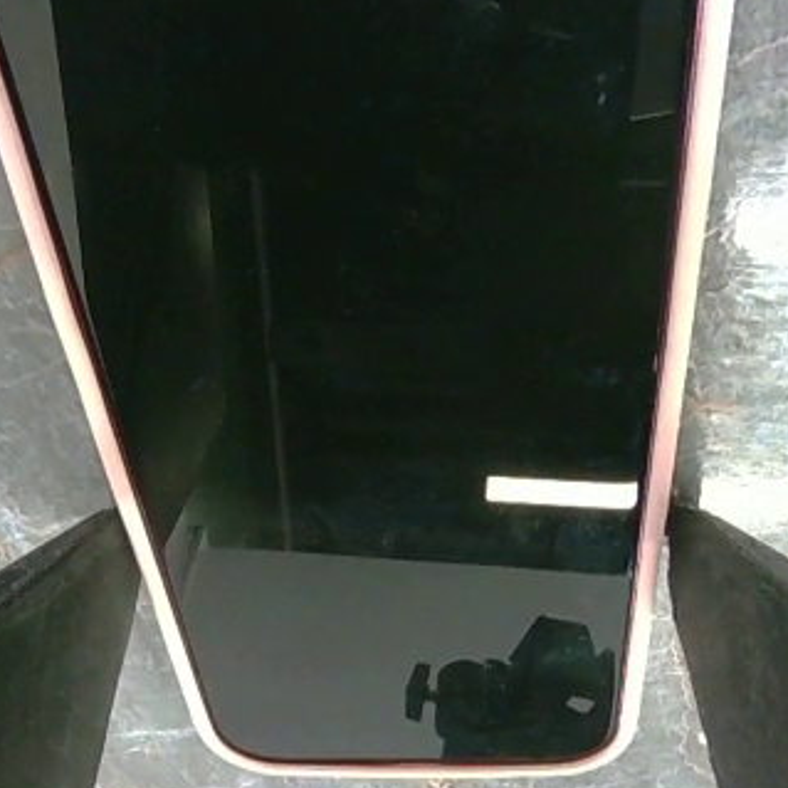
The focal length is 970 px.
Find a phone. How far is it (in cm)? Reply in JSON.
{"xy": [352, 72], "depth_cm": 9.8}
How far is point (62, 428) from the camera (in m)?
0.14
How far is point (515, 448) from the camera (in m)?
0.13
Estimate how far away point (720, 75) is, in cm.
9.9
